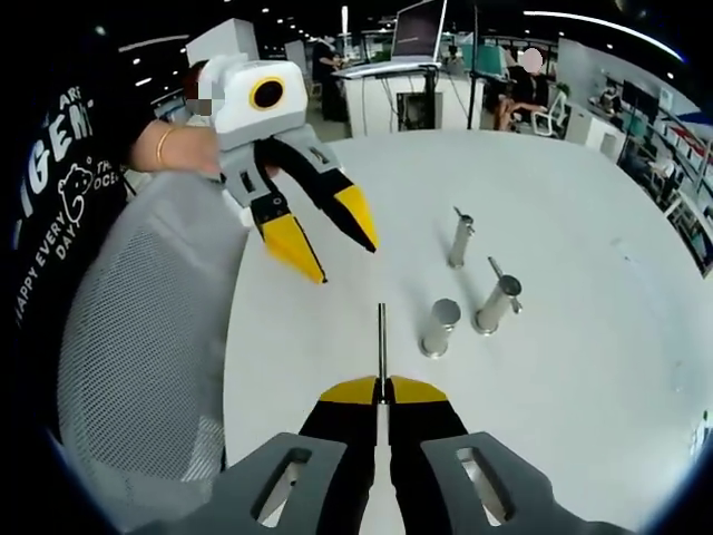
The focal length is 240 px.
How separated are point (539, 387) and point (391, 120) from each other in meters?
2.02

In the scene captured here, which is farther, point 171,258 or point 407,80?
point 407,80

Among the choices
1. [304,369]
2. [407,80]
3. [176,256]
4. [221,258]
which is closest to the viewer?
[304,369]

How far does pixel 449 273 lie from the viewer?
236 mm

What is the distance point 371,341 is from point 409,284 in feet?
0.23

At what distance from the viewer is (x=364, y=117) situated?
1649 millimetres

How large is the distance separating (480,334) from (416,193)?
22.0cm

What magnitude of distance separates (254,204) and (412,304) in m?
0.16

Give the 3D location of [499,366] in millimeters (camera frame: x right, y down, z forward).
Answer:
(111, 82, 172)

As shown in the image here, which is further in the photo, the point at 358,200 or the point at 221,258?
the point at 221,258

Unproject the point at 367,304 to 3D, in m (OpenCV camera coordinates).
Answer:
(-0.004, 0.032, 0.223)

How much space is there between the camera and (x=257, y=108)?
122mm

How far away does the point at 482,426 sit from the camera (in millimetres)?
143

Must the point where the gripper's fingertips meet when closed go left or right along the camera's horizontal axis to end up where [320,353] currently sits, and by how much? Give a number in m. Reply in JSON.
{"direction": "left", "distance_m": 0.050}

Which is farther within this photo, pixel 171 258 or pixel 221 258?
pixel 221 258

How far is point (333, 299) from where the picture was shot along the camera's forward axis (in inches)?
9.06

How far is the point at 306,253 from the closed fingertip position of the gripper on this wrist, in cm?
8.3

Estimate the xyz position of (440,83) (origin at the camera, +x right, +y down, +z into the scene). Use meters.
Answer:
(0.553, -1.516, 1.383)

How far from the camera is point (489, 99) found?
1.75m

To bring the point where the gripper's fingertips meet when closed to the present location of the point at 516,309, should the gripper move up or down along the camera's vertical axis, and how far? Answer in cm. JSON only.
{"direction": "up", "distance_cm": 3.5}

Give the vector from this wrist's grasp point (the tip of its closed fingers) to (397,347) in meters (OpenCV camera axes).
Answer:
(0.018, 0.003, 0.069)

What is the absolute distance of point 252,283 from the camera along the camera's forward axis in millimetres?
252

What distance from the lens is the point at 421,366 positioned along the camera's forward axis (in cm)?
18.2

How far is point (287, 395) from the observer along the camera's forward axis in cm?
17.4

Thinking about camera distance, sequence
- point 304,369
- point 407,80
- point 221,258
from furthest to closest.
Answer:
point 407,80, point 221,258, point 304,369

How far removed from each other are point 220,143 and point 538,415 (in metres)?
0.34

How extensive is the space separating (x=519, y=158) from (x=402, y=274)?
0.41 meters
